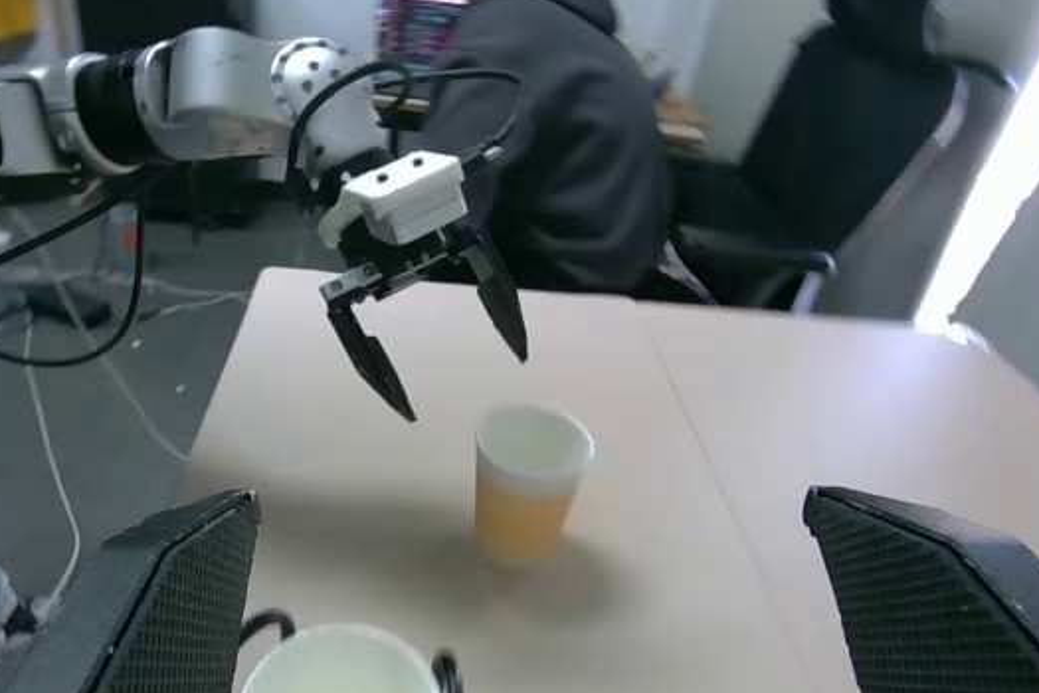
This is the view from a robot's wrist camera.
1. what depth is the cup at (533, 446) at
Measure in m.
approx. 0.469 meters
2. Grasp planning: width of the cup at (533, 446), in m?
approx. 0.059 meters
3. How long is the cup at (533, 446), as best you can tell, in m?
approx. 0.102 meters
